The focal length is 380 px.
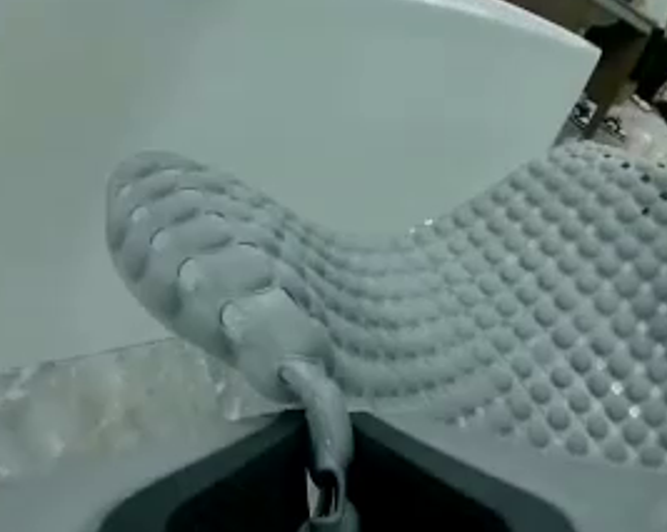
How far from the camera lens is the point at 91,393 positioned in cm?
54.1

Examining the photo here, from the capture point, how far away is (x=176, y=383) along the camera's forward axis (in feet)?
1.93

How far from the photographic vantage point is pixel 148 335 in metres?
0.62

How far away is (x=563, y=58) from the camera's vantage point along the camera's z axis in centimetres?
55.8

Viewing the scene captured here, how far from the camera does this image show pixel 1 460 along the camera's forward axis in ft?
1.39

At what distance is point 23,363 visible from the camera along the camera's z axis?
53.0cm

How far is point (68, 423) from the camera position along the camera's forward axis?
502 mm

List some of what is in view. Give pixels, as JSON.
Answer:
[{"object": "mat", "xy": [573, 298]}, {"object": "bathtub wall", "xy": [26, 148]}]

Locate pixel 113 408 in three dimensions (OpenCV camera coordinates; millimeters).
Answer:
(-347, 232, 537)

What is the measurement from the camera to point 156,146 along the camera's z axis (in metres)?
0.39
